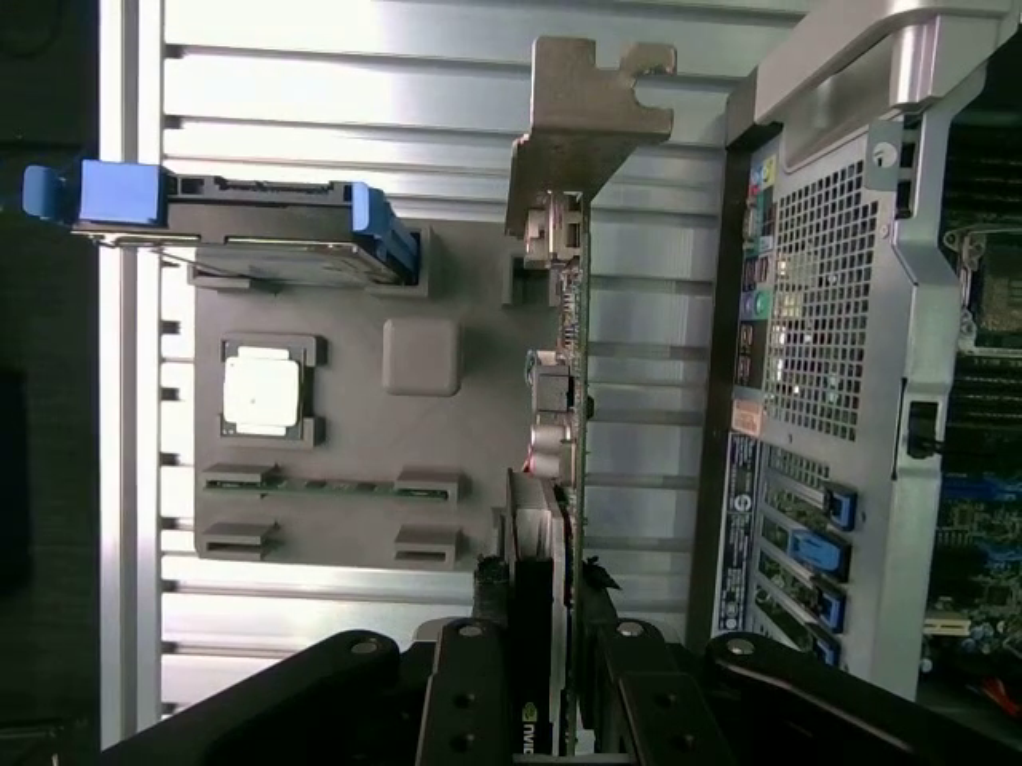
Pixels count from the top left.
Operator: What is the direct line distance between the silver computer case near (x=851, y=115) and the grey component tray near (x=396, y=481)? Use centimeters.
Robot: 28.0 centimeters
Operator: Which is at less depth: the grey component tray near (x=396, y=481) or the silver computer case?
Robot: the silver computer case
